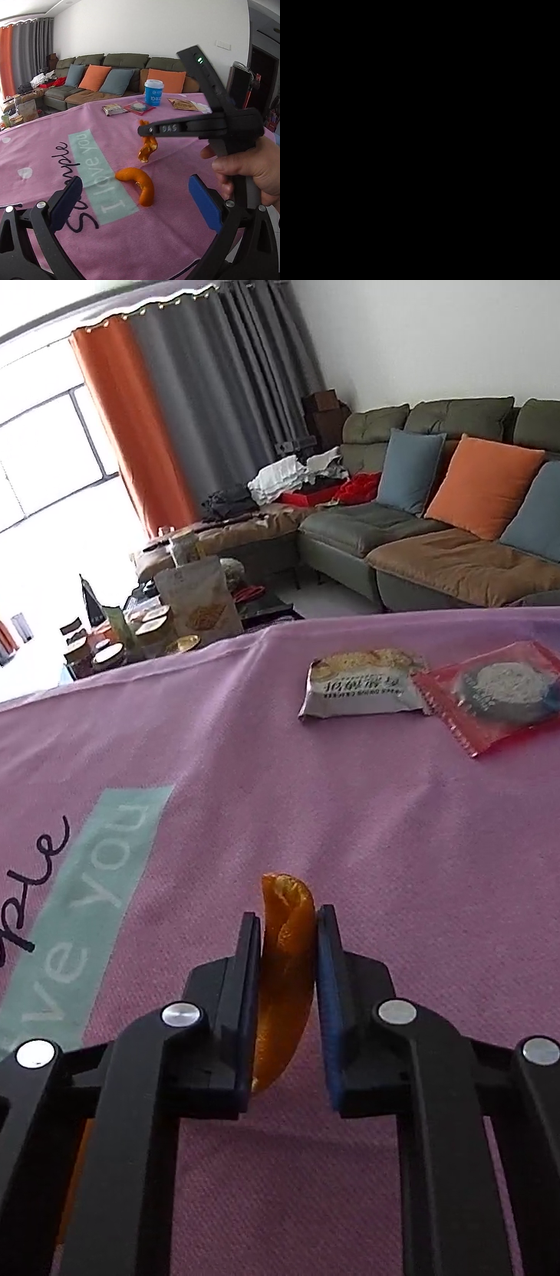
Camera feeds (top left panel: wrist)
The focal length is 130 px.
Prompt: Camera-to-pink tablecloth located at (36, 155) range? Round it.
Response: approximately 18 centimeters

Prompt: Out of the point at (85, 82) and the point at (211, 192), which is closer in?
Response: the point at (211, 192)

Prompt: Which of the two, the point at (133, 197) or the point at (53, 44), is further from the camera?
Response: the point at (53, 44)

